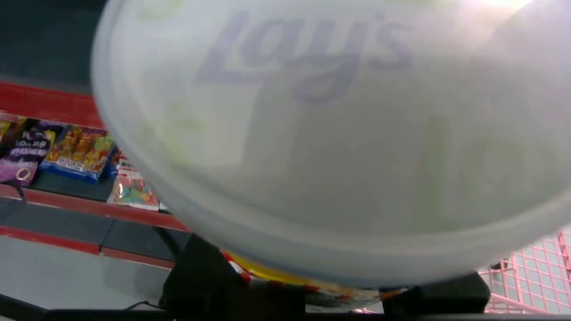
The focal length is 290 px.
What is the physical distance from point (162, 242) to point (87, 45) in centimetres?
83.6

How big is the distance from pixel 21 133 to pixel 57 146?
0.148m

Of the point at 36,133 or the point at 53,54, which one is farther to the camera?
the point at 36,133

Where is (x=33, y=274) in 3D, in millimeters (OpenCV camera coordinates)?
(-916, 412, 1073)

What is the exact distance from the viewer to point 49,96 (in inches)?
12.71

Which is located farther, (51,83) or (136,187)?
(136,187)

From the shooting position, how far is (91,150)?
2.435ft

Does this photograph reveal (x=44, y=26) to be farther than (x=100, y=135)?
No

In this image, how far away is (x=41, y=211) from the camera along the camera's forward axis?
3.637ft

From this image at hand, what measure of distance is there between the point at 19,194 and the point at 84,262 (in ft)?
1.500

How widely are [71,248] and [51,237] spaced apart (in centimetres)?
7.8

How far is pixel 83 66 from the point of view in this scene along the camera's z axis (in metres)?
0.338

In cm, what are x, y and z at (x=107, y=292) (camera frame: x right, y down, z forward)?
(-62.9, 46.5, 104.2)

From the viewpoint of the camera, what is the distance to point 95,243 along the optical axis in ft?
3.468

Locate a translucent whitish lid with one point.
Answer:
(358, 134)

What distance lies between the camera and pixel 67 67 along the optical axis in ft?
1.109

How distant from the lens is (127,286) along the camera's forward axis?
3.433 feet

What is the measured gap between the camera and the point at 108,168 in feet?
2.414
